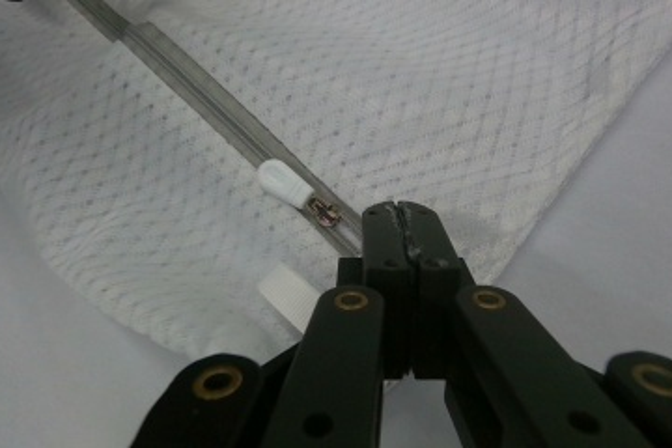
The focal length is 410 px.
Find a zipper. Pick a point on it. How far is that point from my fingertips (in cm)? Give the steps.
Where the fingertips would meet: pixel (404, 247), depth ≈ 11.2 cm
Zipper: pixel (327, 211), depth ≈ 11.2 cm
Forward = object depth - fingertip depth = 11.2 - 11.2 = 0.0 cm
Right of the fingertips ≈ -2.1 cm
Down from the fingertips ≈ -1.0 cm
Distance = √(forward² + right² + down²) = √(0.0² + (-2.1)² + (-1.0)²) = 2.3 cm
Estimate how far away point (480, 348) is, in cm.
6.0
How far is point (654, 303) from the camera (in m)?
0.104
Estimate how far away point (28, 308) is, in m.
0.146
